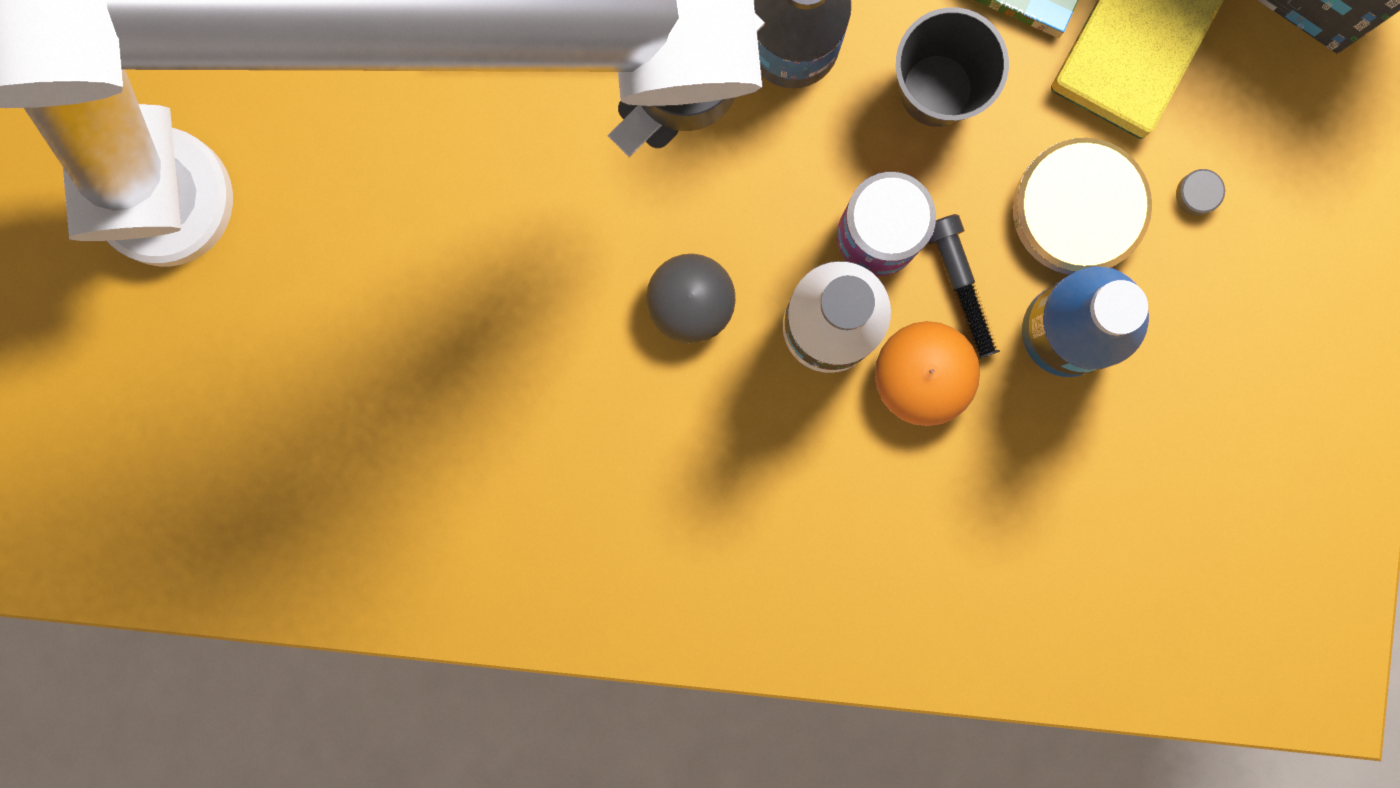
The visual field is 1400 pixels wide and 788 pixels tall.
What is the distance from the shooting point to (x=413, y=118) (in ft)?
6.115

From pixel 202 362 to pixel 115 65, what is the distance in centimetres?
71.0

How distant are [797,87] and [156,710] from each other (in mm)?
1049

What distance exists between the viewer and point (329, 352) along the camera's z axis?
6.098ft

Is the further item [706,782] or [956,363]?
[706,782]

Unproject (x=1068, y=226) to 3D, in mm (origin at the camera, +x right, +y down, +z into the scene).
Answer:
(231, -105, 1827)

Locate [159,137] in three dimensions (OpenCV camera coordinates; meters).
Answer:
(-0.315, -0.149, 1.695)

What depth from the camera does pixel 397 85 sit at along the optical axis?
1.865 m

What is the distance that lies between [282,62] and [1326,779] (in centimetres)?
164.8

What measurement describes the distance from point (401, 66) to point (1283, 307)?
0.788 meters

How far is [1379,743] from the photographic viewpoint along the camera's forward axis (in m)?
1.850

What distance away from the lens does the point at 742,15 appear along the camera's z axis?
4.385 ft

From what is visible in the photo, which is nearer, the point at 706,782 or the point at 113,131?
the point at 113,131

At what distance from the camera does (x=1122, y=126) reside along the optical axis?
185.3 cm

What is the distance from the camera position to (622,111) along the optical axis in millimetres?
1557

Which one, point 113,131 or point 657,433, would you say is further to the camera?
point 657,433

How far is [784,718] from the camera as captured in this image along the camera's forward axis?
261.5 centimetres
